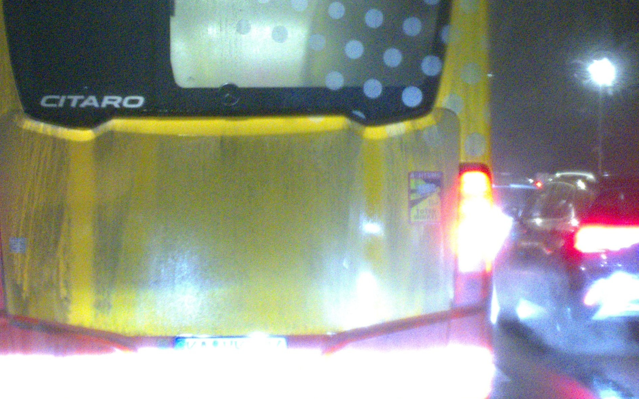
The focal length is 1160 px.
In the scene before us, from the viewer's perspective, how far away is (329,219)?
213 inches

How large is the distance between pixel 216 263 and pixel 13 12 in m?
1.50

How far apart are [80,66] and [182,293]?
114cm

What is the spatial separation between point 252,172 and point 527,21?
143 cm

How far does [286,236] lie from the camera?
5395 millimetres

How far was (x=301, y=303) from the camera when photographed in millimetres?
5373

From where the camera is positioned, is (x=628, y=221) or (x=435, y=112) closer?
(x=435, y=112)

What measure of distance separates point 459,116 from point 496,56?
1.09 ft

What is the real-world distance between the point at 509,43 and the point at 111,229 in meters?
2.01

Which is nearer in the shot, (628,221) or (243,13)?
(243,13)

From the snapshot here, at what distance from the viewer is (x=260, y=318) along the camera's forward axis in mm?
5389

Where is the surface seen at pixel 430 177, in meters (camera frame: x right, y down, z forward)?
(0.52, -0.10, 5.42)

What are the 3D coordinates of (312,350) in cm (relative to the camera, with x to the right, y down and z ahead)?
(-3, 70, 543)

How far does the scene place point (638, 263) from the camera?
10005mm

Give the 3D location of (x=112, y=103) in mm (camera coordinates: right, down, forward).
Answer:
(-945, -436, 5317)

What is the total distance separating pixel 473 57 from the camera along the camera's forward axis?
5.41 metres

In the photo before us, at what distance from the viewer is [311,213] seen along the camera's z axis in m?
5.36

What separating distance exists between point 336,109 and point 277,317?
1.00 meters

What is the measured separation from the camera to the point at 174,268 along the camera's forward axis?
5367 mm

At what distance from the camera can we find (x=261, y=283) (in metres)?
5.38
